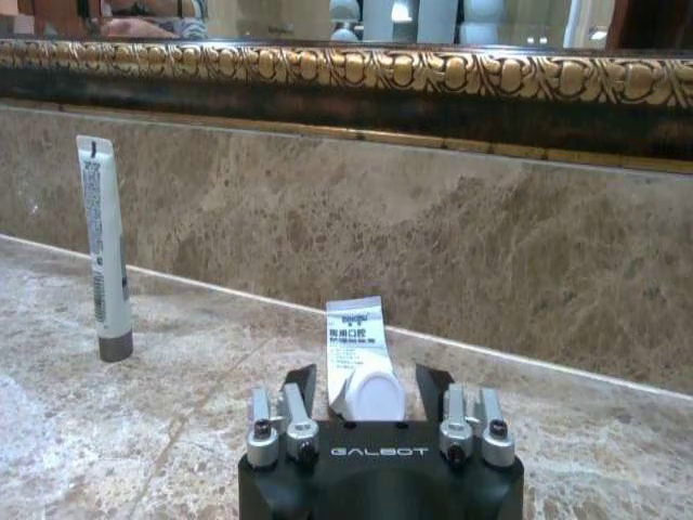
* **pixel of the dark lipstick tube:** Can't see any dark lipstick tube.
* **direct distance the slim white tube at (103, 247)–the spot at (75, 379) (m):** 0.068
